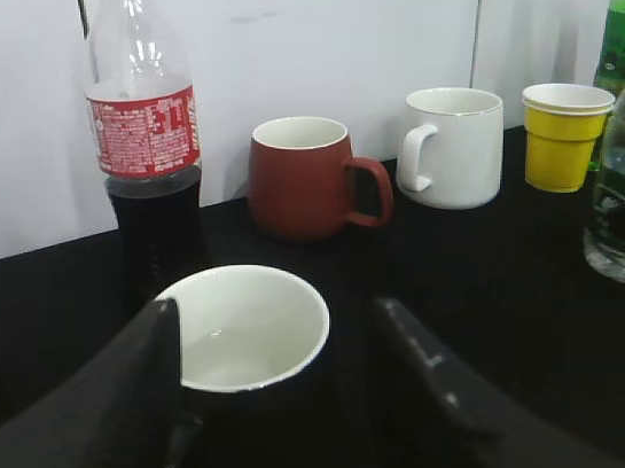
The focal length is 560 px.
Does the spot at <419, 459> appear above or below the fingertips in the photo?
Below
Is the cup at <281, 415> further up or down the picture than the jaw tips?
Down
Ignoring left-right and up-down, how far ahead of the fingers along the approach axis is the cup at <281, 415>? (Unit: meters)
About 0.065 m
